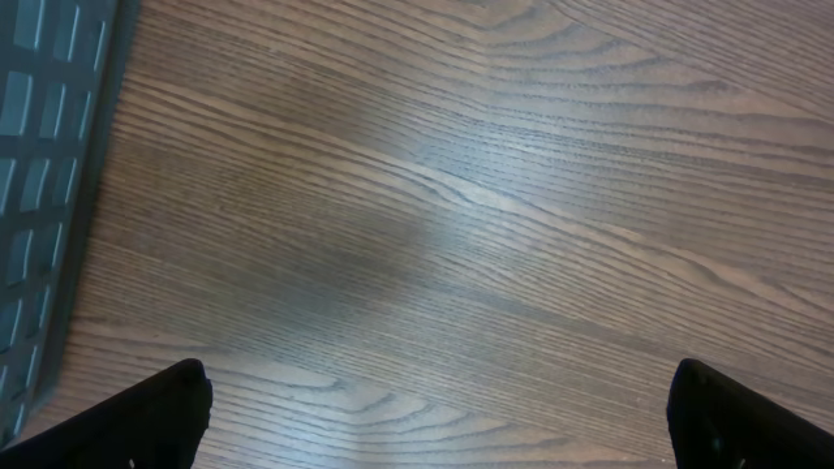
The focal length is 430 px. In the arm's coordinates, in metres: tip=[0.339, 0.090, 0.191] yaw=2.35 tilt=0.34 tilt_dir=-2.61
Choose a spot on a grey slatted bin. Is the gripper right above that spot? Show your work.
Grey slatted bin: pixel (65, 37)
Where the gripper would land: (392, 249)
Offset right in the image ≈ -0.150 m
Offset up in the image ≈ 0.109 m
Image right, in the arm's axes = (cos(yaw), sin(yaw)) = (cos(2.35), sin(2.35)) = (-0.703, 0.711)
Image up, in the arm's axes = (-sin(yaw), cos(yaw)) = (-0.711, -0.703)
Move = offset right × image right + offset up × image up = -0.150 × (-0.703, 0.711) + 0.109 × (-0.711, -0.703) = (0.028, -0.183) m
Target = tip + move = (0.339, 0.090) + (0.028, -0.183) = (0.367, -0.093) m
Length of the move = √(0.028² + (-0.183)²) = 0.185 m
Lined up (within 0.02 m)? 0.185 ≥ 0.02, so no
